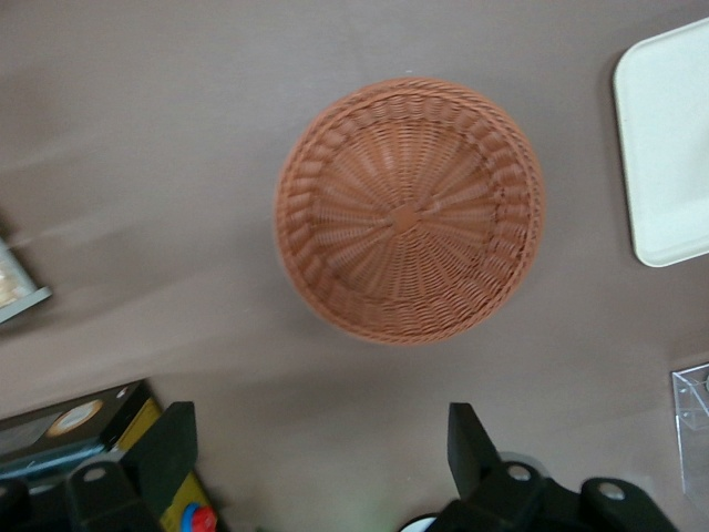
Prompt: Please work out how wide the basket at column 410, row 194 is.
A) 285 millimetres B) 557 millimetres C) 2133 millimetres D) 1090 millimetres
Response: A

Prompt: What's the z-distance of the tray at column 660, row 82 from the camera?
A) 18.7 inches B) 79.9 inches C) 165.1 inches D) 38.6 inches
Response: A

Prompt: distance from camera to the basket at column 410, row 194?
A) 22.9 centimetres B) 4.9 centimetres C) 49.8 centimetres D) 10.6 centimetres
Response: C

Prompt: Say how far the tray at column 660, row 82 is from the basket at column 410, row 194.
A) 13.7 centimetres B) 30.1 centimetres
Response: B

